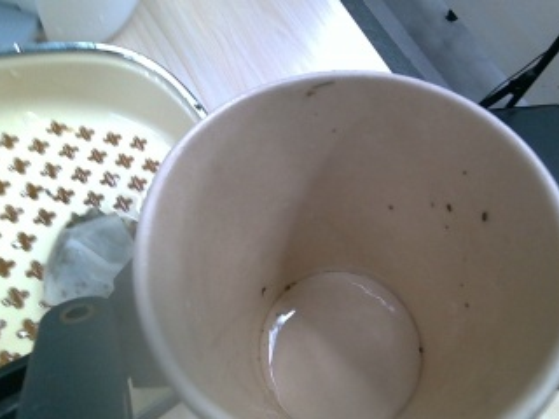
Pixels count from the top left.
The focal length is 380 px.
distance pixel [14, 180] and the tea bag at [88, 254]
46 mm.

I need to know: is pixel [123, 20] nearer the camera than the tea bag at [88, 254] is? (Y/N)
N.

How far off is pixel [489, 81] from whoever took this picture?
1749 mm.

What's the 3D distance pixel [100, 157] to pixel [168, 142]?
30 mm.

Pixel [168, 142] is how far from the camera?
179 mm.

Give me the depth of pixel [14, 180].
153 mm.

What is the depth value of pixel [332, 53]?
410 mm.

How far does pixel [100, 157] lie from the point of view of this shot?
168 mm.

